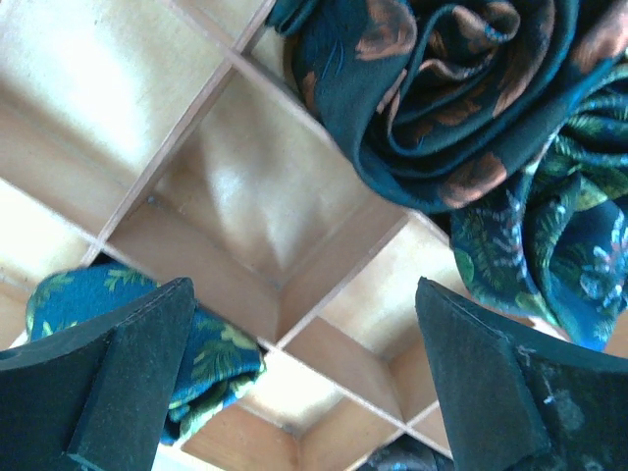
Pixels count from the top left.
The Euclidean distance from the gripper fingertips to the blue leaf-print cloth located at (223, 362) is 41 mm.
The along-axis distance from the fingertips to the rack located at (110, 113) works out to 68 mm.
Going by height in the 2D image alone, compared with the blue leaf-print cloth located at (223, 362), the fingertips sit higher.
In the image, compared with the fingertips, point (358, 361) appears lower.
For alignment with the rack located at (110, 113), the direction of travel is left.
